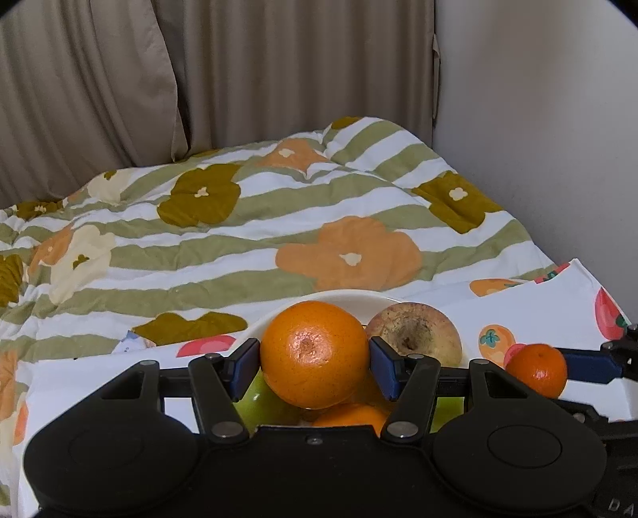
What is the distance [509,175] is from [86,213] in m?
1.430

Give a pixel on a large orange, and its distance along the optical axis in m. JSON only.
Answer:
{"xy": [314, 354], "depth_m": 0.130}

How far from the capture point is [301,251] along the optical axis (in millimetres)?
602

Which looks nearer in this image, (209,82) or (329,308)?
(329,308)

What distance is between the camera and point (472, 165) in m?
0.979

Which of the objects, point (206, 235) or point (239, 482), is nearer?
point (239, 482)

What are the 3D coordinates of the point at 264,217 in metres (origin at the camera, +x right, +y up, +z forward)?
(-0.118, 0.139, 0.678)

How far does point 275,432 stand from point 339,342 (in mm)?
75

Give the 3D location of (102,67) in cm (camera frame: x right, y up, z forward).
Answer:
(-75.8, 75.0, 64.9)

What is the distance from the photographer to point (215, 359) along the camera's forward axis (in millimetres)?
108

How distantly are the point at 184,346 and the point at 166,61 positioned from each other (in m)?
0.898

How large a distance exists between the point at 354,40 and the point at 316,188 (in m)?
0.728

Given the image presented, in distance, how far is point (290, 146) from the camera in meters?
0.942

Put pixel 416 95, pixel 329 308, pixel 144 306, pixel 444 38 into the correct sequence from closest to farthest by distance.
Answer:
pixel 329 308 → pixel 144 306 → pixel 444 38 → pixel 416 95

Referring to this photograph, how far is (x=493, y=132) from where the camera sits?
80.5 cm

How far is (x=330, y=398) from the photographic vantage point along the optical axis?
0.131m

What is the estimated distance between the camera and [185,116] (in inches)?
34.98

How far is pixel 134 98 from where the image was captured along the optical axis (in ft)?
2.414
